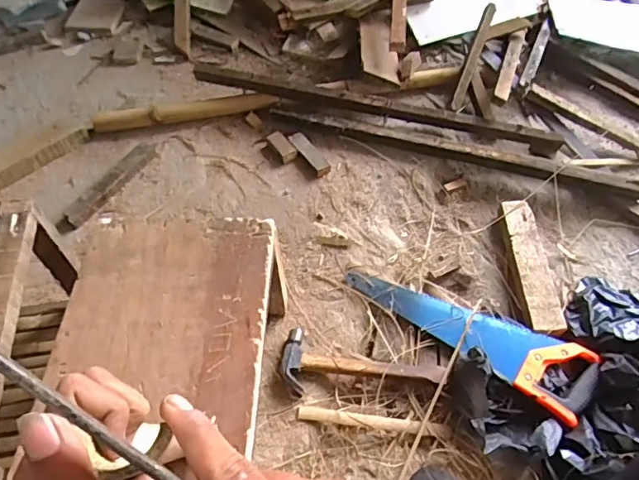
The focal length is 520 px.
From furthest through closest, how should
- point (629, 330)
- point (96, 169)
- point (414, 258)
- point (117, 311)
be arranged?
point (96, 169) → point (414, 258) → point (629, 330) → point (117, 311)

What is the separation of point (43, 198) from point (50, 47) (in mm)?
487

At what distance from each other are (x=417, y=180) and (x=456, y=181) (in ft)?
0.274

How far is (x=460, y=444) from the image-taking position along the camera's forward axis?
0.736m

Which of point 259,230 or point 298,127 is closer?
point 259,230

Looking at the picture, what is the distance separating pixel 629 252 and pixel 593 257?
0.070 m

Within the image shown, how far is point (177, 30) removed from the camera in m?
1.211

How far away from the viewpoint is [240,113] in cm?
108.0

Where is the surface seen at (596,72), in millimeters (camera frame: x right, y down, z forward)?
(644, -390, 1166)

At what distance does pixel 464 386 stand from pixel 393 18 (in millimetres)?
780

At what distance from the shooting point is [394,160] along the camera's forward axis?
3.320ft

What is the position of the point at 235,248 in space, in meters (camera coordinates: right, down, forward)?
(-0.103, 0.011, 0.644)

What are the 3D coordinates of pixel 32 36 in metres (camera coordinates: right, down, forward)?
(-0.674, -0.481, 1.265)

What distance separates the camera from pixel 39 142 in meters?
1.037

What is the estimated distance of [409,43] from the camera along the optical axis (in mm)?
1170

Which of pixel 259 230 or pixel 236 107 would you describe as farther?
pixel 236 107

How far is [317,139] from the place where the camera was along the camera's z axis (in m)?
1.050

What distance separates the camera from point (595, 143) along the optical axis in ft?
3.531

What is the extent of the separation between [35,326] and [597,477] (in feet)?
2.674

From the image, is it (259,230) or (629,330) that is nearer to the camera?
(259,230)

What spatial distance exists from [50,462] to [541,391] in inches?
27.48

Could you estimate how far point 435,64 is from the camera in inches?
47.11

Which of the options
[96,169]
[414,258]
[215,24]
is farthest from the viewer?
[215,24]
